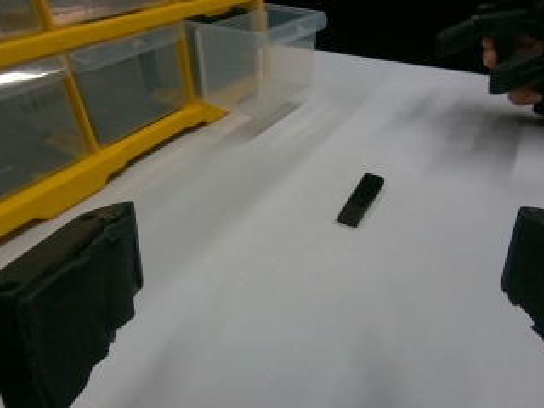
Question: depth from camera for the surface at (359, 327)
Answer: 20.2cm

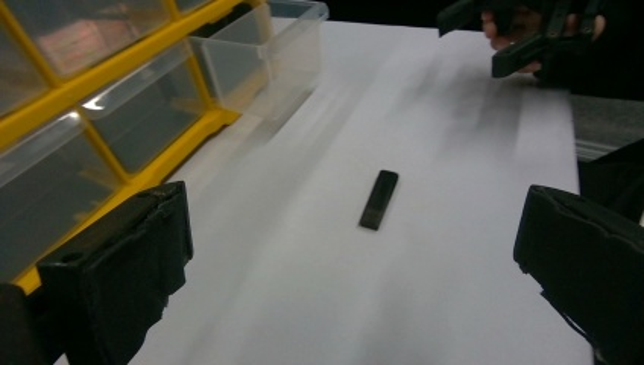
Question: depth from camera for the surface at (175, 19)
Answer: 29.8cm

